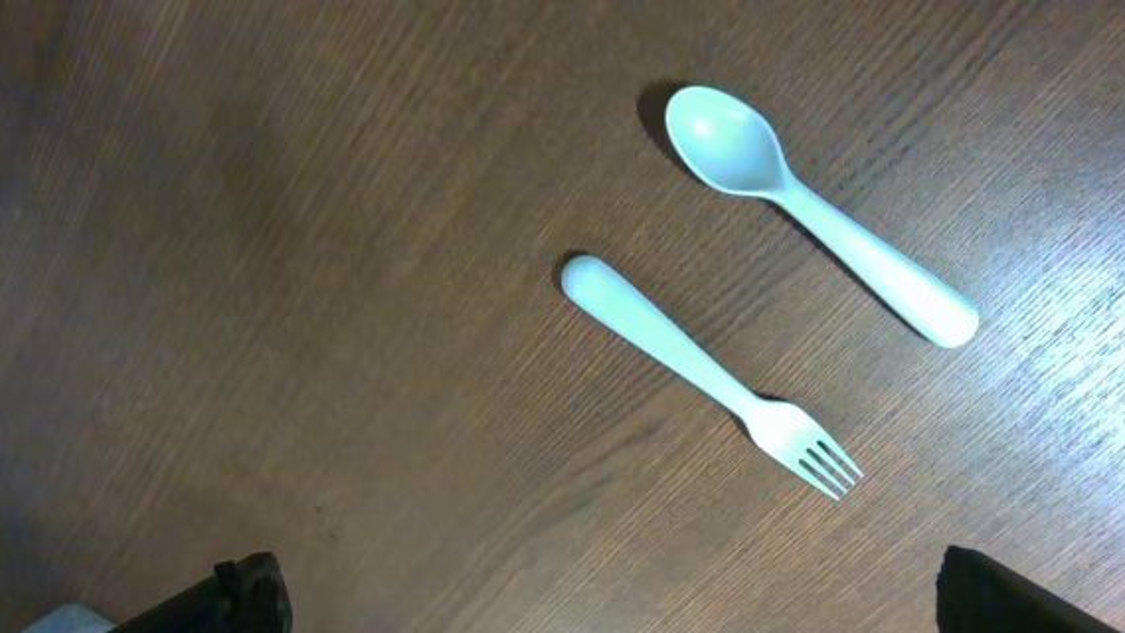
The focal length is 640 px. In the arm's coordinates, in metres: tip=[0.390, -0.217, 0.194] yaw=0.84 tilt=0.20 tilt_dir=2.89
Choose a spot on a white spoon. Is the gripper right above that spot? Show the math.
White spoon: at (722, 135)
Where the gripper would land: (640, 324)
Error right in the picture ≈ 0.031 m
Error up in the picture ≈ 0.079 m
Picture right, in the arm's axes = (cos(yaw), sin(yaw)) = (cos(0.84), sin(0.84)) = (0.667, 0.745)
Picture up, in the arm's axes = (-sin(yaw), cos(yaw)) = (-0.745, 0.667)
Move = error right × picture right + error up × picture up = 0.031 × (0.667, 0.745) + 0.079 × (-0.745, 0.667) = (-0.038, 0.076) m
Target = tip + move = (0.390, -0.217) + (-0.038, 0.076) = (0.352, -0.141) m
Distance to move = √((-0.038)² + 0.076²) = 0.085 m
Lined up (within 0.02 m)? 0.085 ≥ 0.02, so no
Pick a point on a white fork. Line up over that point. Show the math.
White fork: at (783, 428)
Where the gripper would land: (640, 324)
Error right in the picture ≈ 0.066 m
Error up in the picture ≈ -0.047 m
Picture right, in the arm's axes = (cos(yaw), sin(yaw)) = (cos(0.84), sin(0.84)) = (0.667, 0.745)
Picture up, in the arm's axes = (-sin(yaw), cos(yaw)) = (-0.745, 0.667)
Move = error right × picture right + error up × picture up = 0.066 × (0.667, 0.745) + (-0.047) × (-0.745, 0.667) = (0.079, 0.018) m
Target = tip + move = (0.390, -0.217) + (0.079, 0.018) = (0.469, -0.199) m
Distance to move = √(0.079² + 0.018²) = 0.081 m
Lined up already (within 0.02 m)? 0.081 ≥ 0.02, so no
